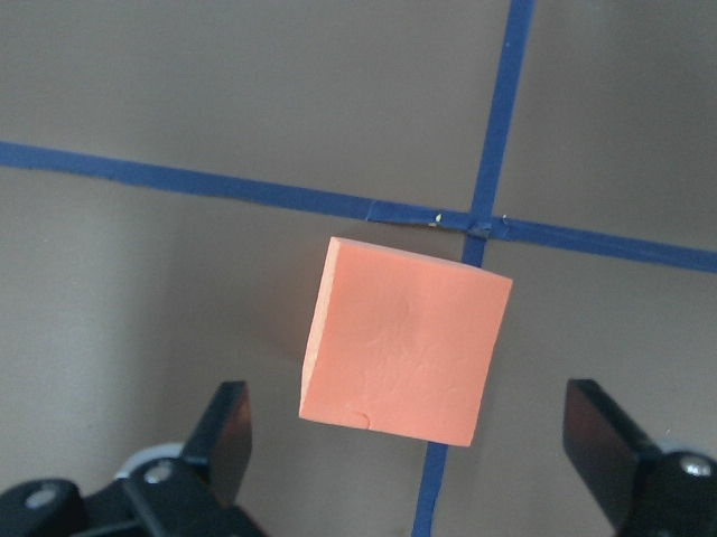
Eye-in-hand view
How long would a straight line from the point at [110, 83] to the point at [83, 219] be?
[A] 4.9 inches [B] 2.3 inches [C] 3.3 inches
B
How long would a straight line from the point at [273, 120] to the point at [679, 338] be?
[A] 8.4 inches [B] 5.8 inches
A
How long would a straight line from the point at [137, 516] to the point at [613, 130] be?
[A] 9.3 inches [B] 19.3 inches [C] 13.4 inches
A
Which lies at a shorter distance from the camera: the point at [83, 219] or the point at [137, 516]?
[A] the point at [83, 219] [B] the point at [137, 516]
B
How far is the point at [238, 349] from me, looking through this camera?
[A] 9.1 inches [B] 14.9 inches [C] 3.4 inches [D] 5.5 inches
A
For this image, is the point at [613, 130] less than 20 inches away from the camera?
[A] No [B] Yes
B
Work out how far the point at [273, 120] is from the camera's viewpoint.
[A] 8.8 inches [B] 4.4 inches
A
Let me know the depth of the point at [110, 83].
[A] 8.5 inches [B] 17.0 inches [C] 4.3 inches [D] 2.2 inches
A
